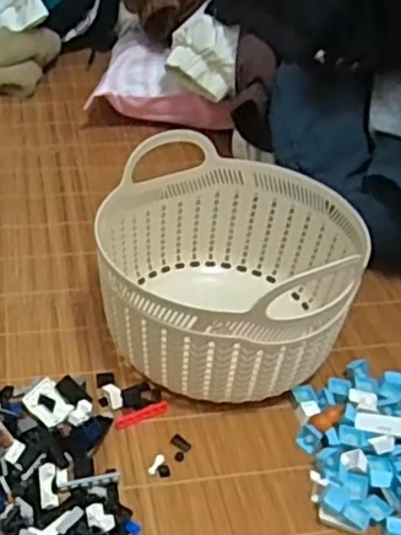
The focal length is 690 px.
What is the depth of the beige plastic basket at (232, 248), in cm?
61.6
